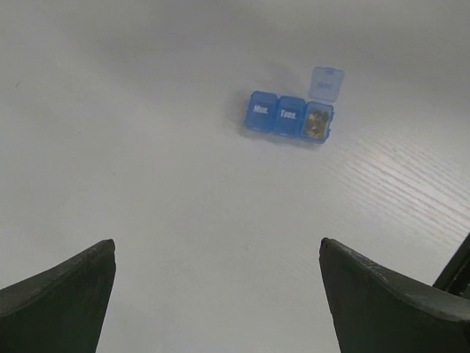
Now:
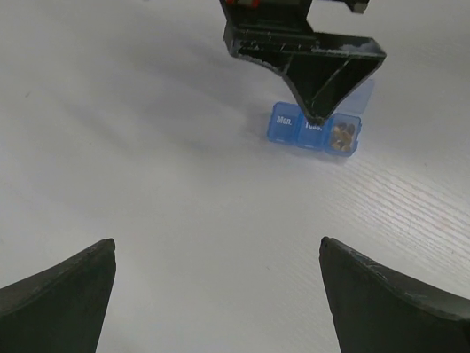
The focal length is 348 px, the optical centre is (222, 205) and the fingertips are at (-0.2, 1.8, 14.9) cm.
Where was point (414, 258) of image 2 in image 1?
[382, 239]
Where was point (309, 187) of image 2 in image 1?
[286, 173]
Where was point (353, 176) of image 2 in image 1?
[326, 162]
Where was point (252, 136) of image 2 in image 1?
[231, 124]
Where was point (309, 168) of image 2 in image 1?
[285, 155]
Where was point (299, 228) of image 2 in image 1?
[278, 214]
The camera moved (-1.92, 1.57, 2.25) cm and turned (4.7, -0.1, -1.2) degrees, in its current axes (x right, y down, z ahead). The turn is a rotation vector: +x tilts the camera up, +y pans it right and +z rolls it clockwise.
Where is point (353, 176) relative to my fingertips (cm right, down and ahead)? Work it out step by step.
Match in image 1: (326, 162)
Lens distortion: small
Corrected for the turn = (326, 162) rotated by (-4.7, 0.1, 1.2) degrees = (327, 193)
Parallax in x = 327 - 353 = -26 px
Pixels from centre = 327 - 222 = 105 px
Depth = (focal length · move right - pixels from centre · move ahead) / parallax = (348 · (-1.92) - 105 · 2.25) / (-26) = (-668.16 - 236.25) / (-26) = -904.41 / (-26) = 34.8 cm
Right of the camera = (x - centre x) · depth / focal length = (353 - 222) · 34.8 / 348 = 13.1 cm
Down from the camera = (y - centre y) · depth / focal length = (176 - 205) · 34.8 / 348 = -2.9 cm
From the fingertips = (right, down, depth) - fingertips = (13.1, -2.9, 34.8) - (-0.2, 1.8, 14.9) = (13.3, -4.7, 19.9) cm
Between the fingers? no
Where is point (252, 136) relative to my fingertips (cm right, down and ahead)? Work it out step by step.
Match in image 1: (231, 124)
Lens distortion: small
Corrected for the turn = (231, 124) rotated by (-4.7, 0.1, 1.2) degrees = (233, 154)
Parallax in x = 233 - 252 = -19 px
Pixels from centre = 233 - 222 = 11 px
Depth = (focal length · move right - pixels from centre · move ahead) / parallax = (348 · (-1.92) - 11 · 2.25) / (-19) = (-668.16 - 24.75) / (-19) = -692.91 / (-19) = 36.5 cm
Right of the camera = (x - centre x) · depth / focal length = (252 - 222) · 36.5 / 348 = 3.1 cm
Down from the camera = (y - centre y) · depth / focal length = (136 - 205) · 36.5 / 348 = -7.2 cm
From the fingertips = (right, down, depth) - fingertips = (3.1, -7.2, 36.5) - (-0.2, 1.8, 14.9) = (3.3, -9.0, 21.6) cm
Between the fingers? no
